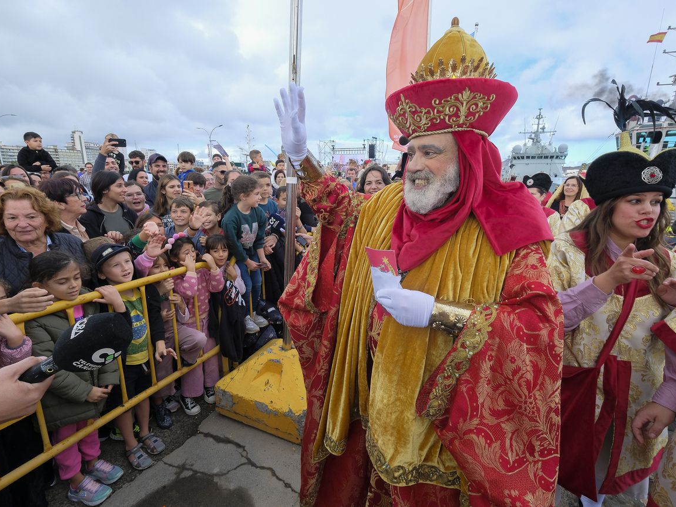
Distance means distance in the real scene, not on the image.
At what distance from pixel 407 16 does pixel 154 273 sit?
3.95 meters

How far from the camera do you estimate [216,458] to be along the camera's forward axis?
2572 mm

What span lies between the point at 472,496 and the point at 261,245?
3659mm

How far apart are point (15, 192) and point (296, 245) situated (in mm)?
3006

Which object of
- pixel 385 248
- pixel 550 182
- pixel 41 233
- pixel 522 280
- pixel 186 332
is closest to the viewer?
pixel 522 280

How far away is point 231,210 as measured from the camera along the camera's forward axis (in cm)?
418

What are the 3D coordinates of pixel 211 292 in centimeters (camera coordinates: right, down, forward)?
(-123, 38, 332)

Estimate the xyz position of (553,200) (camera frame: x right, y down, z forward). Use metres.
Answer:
(3.67, -0.91, 5.88)

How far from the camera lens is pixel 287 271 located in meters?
2.90

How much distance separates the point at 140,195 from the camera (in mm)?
4682

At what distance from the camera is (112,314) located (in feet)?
3.36

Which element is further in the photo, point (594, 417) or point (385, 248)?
point (594, 417)

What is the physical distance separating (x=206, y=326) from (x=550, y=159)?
32.3 meters

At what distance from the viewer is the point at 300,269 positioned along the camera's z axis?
195 cm

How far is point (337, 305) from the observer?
180 centimetres

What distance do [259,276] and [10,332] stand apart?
2773 mm

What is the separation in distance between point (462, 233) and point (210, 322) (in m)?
2.70

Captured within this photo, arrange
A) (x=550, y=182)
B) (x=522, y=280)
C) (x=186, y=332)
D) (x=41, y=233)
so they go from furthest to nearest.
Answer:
1. (x=550, y=182)
2. (x=186, y=332)
3. (x=41, y=233)
4. (x=522, y=280)

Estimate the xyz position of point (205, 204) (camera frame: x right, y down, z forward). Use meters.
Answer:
(-1.55, -0.57, 3.98)

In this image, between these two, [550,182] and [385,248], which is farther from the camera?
[550,182]

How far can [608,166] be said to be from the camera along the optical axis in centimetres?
202

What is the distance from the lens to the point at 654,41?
45.3 ft
